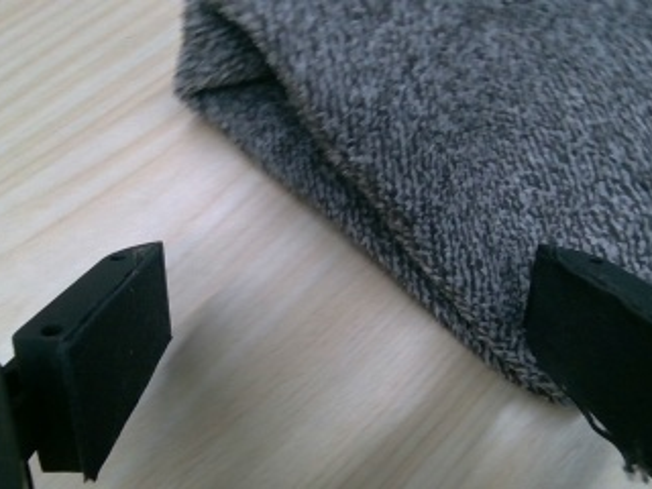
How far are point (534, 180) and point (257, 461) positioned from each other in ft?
0.29

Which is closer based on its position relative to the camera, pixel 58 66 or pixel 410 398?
pixel 410 398

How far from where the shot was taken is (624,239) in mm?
99

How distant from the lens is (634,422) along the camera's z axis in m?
0.07

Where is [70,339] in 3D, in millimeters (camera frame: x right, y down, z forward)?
(-35, 13, 59)

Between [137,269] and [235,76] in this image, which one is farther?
[235,76]

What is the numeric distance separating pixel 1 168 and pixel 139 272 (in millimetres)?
78

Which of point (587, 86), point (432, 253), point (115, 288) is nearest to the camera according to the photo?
point (115, 288)

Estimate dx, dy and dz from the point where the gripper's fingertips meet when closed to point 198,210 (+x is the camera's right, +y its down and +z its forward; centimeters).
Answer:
(-4.0, -1.7, 0.6)

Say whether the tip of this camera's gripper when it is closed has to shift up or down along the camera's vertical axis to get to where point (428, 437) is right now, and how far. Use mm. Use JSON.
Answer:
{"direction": "down", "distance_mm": 37}

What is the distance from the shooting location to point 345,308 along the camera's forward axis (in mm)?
112

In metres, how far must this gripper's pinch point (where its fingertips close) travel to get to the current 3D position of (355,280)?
0.004

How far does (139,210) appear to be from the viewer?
119 millimetres

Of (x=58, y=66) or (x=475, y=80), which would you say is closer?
(x=475, y=80)

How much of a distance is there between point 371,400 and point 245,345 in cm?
3.3

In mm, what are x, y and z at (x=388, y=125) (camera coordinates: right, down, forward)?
(13, -26, 96)

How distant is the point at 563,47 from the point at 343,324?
0.10 m

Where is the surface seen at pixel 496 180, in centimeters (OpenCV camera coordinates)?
(3.8, -1.4, 10.1)

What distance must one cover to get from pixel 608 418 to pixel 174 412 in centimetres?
8.7

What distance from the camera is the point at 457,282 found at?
9.4 centimetres

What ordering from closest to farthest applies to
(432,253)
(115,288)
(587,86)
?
(115,288)
(432,253)
(587,86)

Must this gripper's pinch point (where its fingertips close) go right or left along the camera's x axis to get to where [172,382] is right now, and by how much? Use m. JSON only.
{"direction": "left", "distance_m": 0.042}

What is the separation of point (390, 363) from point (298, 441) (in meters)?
0.03

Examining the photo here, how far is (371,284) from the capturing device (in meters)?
0.12

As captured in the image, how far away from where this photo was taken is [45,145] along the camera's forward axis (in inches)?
4.90

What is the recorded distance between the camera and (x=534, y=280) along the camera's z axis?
0.09m

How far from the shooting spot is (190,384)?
0.10 m
